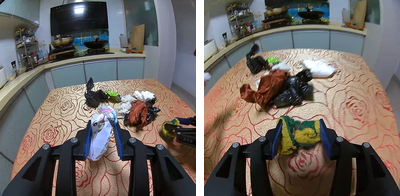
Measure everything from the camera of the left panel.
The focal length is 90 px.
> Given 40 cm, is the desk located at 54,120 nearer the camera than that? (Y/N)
Y
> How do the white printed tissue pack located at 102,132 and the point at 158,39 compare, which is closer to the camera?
the white printed tissue pack located at 102,132
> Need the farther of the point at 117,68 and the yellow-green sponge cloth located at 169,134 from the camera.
the point at 117,68
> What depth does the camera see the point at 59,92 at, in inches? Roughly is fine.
about 18 in
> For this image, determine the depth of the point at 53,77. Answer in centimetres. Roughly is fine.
about 91 cm
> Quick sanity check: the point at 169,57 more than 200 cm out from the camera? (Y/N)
N
